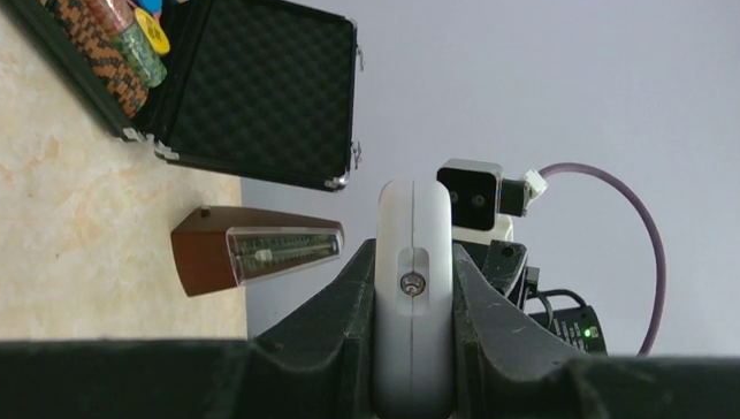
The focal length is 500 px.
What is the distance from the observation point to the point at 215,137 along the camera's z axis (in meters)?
0.568

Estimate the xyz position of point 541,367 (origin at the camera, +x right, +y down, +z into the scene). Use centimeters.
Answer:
(2.4, 2.2, 6.8)

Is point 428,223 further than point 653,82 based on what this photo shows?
No

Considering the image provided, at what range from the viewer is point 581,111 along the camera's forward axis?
2.834 feet

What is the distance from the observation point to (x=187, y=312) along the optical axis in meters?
0.657

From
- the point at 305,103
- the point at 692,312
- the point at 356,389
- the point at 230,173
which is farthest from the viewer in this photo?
the point at 692,312

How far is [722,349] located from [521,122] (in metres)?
0.527

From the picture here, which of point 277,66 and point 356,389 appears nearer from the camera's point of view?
point 356,389

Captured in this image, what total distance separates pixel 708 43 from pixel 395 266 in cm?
100.4

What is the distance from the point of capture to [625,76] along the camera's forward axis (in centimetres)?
85.5

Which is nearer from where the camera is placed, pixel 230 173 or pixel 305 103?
pixel 230 173

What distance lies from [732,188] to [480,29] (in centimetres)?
53.4

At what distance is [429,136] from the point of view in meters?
0.899

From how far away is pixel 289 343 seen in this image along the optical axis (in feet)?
0.259

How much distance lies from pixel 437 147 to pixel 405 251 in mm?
809

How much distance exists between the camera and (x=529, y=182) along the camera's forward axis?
0.321 meters

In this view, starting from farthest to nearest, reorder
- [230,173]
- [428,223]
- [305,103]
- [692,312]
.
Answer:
[692,312]
[305,103]
[230,173]
[428,223]

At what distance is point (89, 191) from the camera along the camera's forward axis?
48.3 cm

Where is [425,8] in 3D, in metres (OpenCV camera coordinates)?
(0.104, -0.375, 0.909)

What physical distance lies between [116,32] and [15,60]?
0.092 metres

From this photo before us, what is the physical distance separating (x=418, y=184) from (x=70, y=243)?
44.1 centimetres

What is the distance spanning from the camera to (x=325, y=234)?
2.117ft

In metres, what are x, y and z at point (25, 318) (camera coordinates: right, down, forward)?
(-0.264, 0.083, 0.406)
